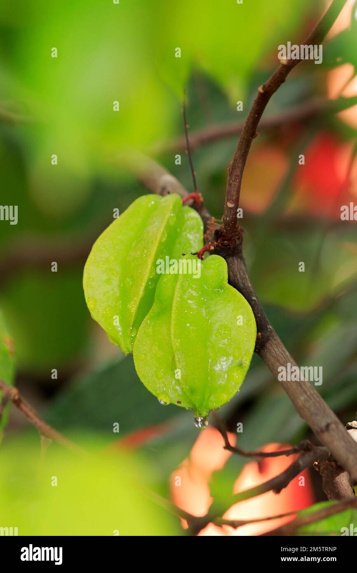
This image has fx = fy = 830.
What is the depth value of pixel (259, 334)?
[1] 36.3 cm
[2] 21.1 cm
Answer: 1
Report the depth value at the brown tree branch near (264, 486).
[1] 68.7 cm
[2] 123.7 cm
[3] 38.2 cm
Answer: 3
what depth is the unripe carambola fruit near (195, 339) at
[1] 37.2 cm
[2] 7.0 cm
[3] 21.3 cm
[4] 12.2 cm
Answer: 1
